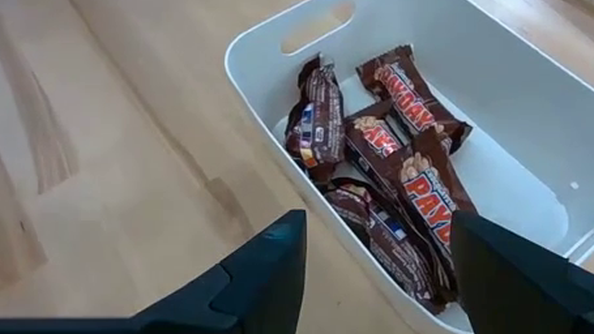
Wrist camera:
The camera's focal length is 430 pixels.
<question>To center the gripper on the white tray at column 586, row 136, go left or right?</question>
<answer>right</answer>
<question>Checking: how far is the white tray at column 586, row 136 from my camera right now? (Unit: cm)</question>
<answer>22.2 cm</answer>
